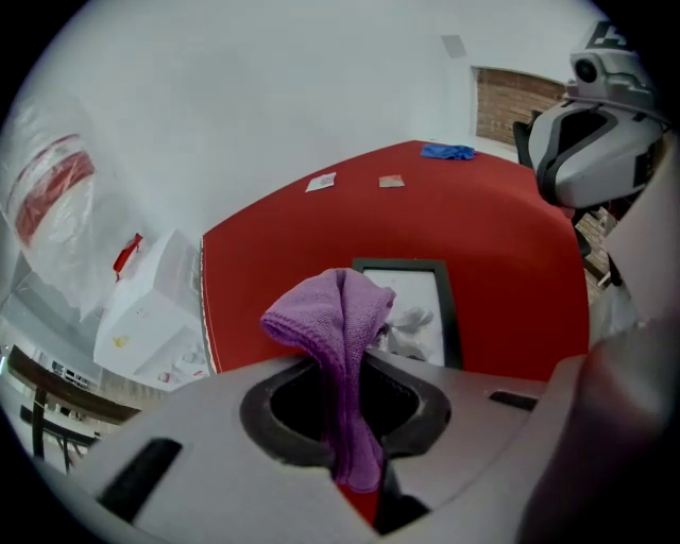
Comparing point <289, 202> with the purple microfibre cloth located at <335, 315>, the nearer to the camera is the purple microfibre cloth located at <335, 315>.
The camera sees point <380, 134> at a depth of 62.2 centimetres.
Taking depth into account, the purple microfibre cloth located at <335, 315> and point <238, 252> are 29.4 centimetres apart.
